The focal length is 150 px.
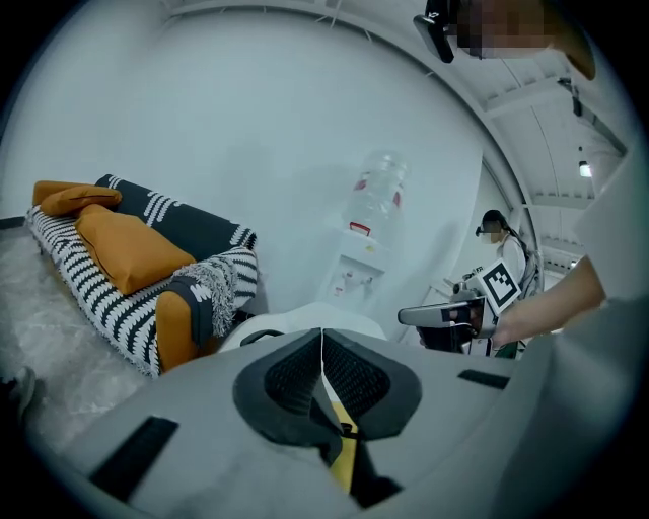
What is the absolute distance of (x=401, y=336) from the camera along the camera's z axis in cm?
126.0

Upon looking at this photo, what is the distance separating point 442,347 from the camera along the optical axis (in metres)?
0.19

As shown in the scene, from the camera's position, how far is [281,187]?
85.7cm

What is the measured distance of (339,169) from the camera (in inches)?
34.98

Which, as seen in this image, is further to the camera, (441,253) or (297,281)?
(441,253)

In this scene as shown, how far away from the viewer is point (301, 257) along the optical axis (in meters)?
0.96

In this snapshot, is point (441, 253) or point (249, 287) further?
point (441, 253)

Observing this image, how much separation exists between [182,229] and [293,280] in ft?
2.51

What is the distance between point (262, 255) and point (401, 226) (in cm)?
98.2

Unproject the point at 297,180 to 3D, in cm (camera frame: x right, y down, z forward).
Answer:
(-15.3, -46.1, 86.5)

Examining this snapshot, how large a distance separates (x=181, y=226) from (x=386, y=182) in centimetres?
117.1

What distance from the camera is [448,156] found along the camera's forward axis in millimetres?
994

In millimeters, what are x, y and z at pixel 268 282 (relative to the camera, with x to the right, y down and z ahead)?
(-358, 167, 962)

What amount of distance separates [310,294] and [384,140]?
1214 millimetres

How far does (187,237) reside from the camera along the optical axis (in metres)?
0.71

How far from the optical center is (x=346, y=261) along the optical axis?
0.67m

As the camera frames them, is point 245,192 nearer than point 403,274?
Yes
